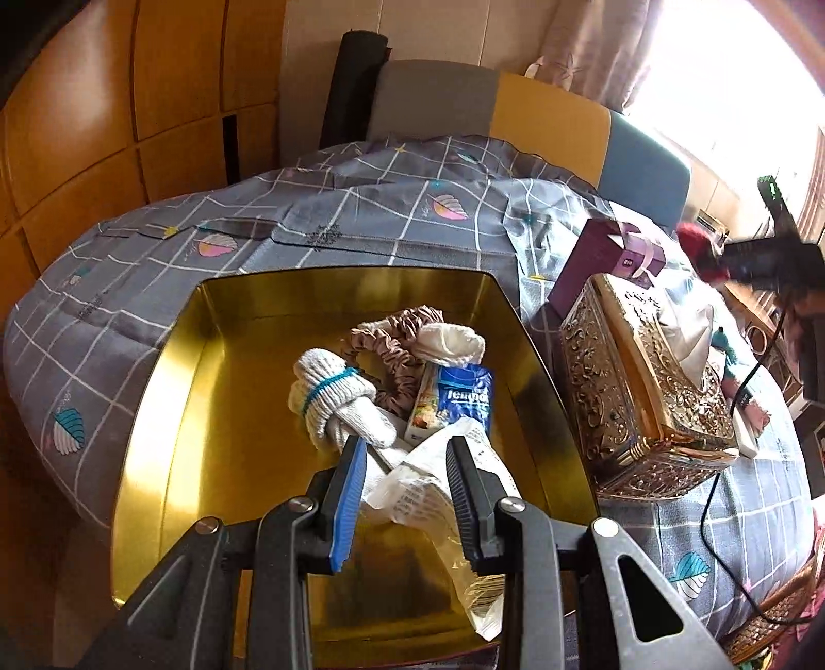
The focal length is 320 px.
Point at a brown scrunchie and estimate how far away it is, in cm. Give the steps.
Location: (391, 336)
Opposite edges: (349, 339), (422, 364)
Span in pixels = √((422 - 349)² + (364 - 339)²) = 77 px
Physical span ≈ 5.9 cm
Distance from the camera = focal length × physical span / span in pixels = 320 × 5.9 / 77 = 24.5 cm
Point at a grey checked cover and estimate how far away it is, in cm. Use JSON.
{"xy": [477, 203], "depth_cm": 50.9}
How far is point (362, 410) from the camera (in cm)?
19.4
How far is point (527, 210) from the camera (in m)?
0.53
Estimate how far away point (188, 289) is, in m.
0.32
